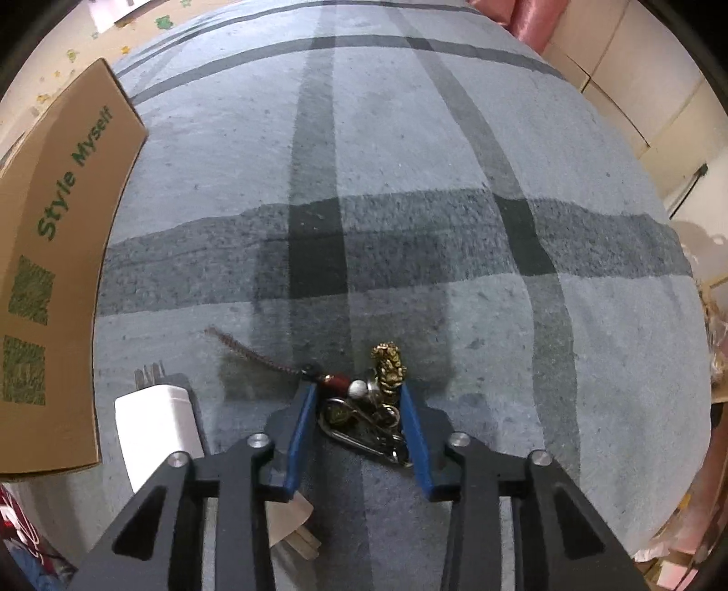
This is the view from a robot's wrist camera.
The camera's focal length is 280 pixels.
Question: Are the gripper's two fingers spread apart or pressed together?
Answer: The two fingers are spread apart.

Question: camera to the point seen at (388, 367) distance pls
Reply in plain English.
Answer: About 11.5 centimetres from the camera.

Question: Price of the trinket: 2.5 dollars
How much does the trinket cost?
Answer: The trinket costs 2.5 dollars.

Question: what is distance between the bedspread seen at (409, 181) and the point seen at (388, 367)
Reply in plain English.
Answer: I get 10.1 centimetres.

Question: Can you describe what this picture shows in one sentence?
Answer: A black gripper with blue pads reaches for a small beaded metal trinket on a grey checked cloth, with a cardboard box and white plugs with metal prongs nearby.

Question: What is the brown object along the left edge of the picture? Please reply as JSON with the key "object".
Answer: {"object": "cardboard box"}

